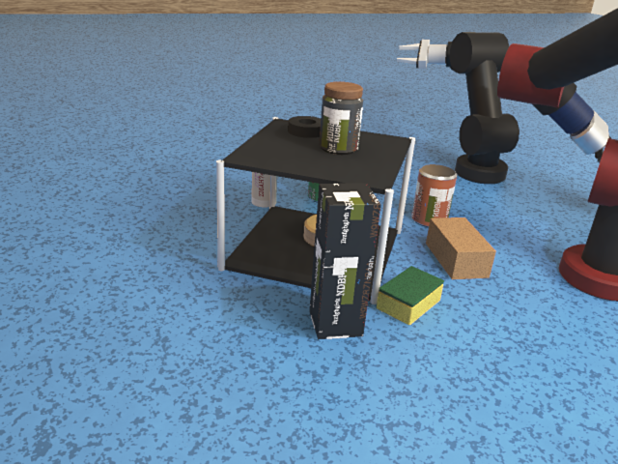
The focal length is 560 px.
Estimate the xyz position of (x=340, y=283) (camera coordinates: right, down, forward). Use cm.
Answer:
(4.2, 6.9, 75.8)

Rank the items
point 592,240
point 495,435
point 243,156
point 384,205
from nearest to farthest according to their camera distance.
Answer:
point 495,435, point 384,205, point 243,156, point 592,240

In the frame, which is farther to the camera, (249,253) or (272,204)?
(272,204)

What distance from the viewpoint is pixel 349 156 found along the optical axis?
2.994ft

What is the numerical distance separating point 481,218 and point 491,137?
23.8 cm

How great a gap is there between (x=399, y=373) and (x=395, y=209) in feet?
1.686

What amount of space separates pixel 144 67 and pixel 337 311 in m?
1.766

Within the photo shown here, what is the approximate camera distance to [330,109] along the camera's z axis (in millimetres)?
880

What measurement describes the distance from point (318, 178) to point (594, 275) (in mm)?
498

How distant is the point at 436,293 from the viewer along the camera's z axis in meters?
0.878

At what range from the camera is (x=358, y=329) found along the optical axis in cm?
80.1

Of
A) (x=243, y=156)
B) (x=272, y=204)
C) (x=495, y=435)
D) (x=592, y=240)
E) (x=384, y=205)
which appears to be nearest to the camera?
(x=495, y=435)

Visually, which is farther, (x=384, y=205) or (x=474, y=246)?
(x=474, y=246)

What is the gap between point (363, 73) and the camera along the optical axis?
235.7 cm

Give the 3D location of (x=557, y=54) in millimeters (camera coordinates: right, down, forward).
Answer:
(435, -310, 986)

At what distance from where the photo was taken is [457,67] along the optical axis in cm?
136.5

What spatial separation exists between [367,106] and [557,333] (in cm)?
121.7

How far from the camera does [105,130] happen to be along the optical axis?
5.027 ft

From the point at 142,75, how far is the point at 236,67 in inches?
15.90

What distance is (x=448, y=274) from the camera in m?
0.973

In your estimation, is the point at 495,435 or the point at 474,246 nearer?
the point at 495,435

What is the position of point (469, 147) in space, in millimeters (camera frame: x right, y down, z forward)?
(385, -202, 1349)

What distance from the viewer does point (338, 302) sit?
2.533ft
